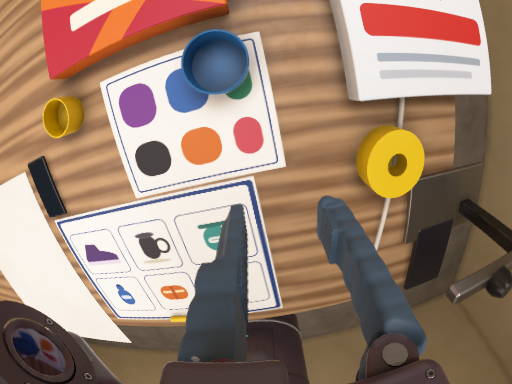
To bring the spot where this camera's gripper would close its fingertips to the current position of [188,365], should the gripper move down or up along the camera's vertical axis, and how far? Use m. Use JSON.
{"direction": "down", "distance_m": 0.018}

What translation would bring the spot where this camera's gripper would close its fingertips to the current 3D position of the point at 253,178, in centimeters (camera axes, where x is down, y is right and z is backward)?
(-4.9, 0.4, -23.3)

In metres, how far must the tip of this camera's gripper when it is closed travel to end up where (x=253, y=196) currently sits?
0.247

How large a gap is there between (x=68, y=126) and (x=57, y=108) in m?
0.083

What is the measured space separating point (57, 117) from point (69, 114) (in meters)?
0.083

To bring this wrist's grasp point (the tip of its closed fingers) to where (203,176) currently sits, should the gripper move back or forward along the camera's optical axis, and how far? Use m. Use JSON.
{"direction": "forward", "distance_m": 0.228}

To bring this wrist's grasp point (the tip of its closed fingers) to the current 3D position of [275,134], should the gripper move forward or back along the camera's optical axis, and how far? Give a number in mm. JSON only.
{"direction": "forward", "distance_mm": 201}

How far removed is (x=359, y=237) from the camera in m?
0.137

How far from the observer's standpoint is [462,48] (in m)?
0.284

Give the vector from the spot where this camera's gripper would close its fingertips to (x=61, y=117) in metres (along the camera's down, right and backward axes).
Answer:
(-0.177, -0.389, -0.164)

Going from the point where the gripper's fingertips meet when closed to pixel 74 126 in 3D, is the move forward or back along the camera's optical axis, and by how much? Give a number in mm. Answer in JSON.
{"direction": "forward", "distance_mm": 153}

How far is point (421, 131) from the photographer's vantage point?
404 mm

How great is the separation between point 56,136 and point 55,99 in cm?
7.0

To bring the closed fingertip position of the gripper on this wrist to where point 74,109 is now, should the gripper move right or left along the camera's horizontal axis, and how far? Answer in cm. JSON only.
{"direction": "left", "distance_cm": 32.6}

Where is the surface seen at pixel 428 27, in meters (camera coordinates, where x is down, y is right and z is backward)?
(-0.287, 0.301, -0.277)

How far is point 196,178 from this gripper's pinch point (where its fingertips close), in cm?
25.5

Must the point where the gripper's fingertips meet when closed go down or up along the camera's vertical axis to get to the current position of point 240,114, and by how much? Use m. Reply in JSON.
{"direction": "up", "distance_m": 0.154}

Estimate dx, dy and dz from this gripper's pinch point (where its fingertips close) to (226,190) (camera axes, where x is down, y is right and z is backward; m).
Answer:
(-0.028, -0.046, -0.241)

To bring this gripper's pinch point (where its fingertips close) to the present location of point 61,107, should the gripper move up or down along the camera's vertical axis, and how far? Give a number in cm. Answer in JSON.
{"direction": "up", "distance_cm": 19.6}

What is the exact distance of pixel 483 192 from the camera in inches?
49.69
